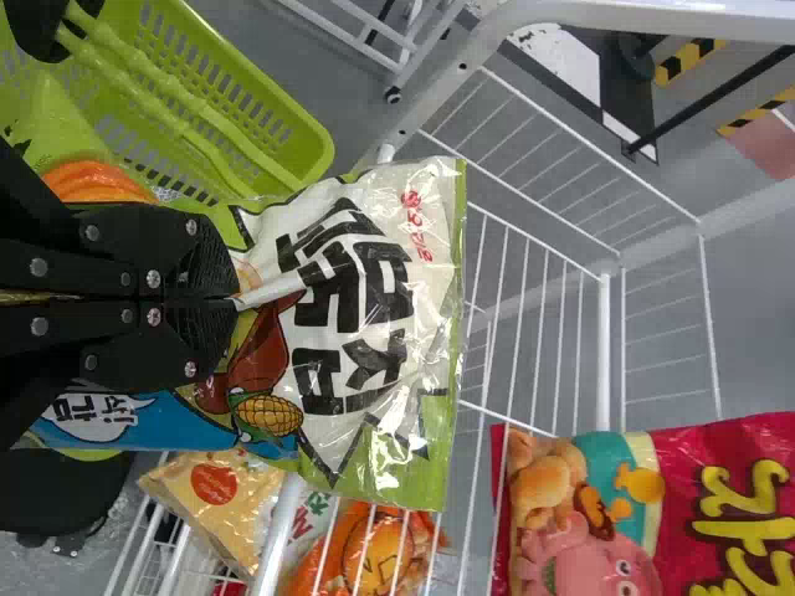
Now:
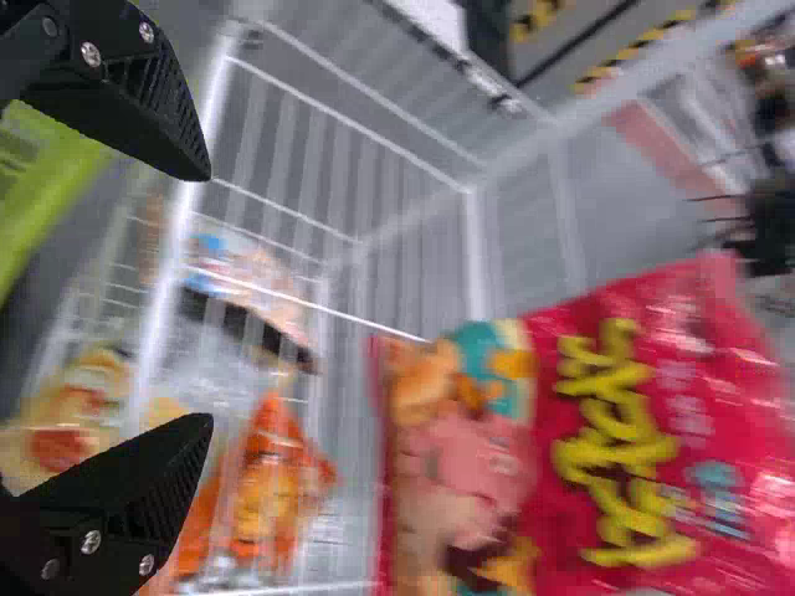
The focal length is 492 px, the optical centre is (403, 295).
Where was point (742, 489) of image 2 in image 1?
out of view
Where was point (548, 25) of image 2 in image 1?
[694, 68]
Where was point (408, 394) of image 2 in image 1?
[528, 493]
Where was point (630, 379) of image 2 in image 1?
[779, 534]
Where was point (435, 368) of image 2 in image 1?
[558, 472]
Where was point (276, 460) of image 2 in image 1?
[389, 520]
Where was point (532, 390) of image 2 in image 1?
[662, 517]
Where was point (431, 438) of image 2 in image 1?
[551, 547]
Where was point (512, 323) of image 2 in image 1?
[644, 439]
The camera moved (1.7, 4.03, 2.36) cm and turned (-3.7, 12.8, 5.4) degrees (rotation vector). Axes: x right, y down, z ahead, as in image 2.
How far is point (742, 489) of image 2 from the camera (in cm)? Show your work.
Same point in image 1: out of view, so can't triangulate
Depth by eye ≈ 20.4 cm
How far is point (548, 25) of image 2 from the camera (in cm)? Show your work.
Same point in image 1: (694, 68)
Lens distortion: small
Without the rotation = (694, 68) rotated by (3.7, -12.8, -5.4) degrees = (546, 32)
Disparity in y = 32 - 25 = 7 px, too small to triangulate
Depth by eye ≈ 309.9 cm
